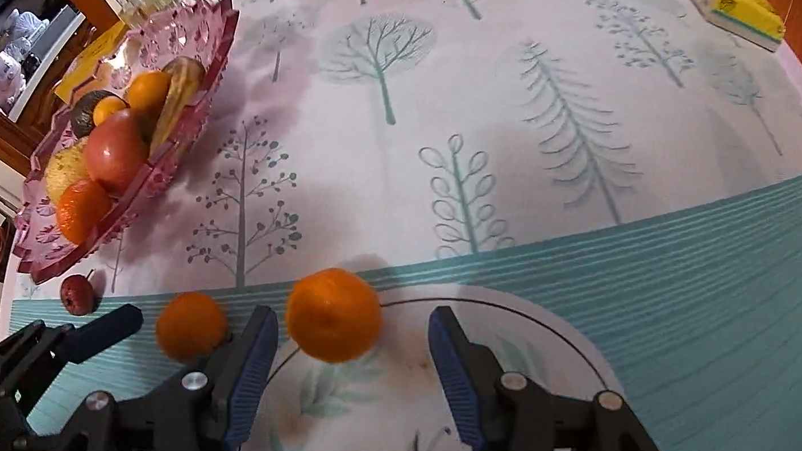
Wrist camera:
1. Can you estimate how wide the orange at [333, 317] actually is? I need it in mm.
39 millimeters
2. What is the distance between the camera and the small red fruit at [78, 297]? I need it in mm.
203 millimeters
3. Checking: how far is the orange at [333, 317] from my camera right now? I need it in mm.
132 millimeters
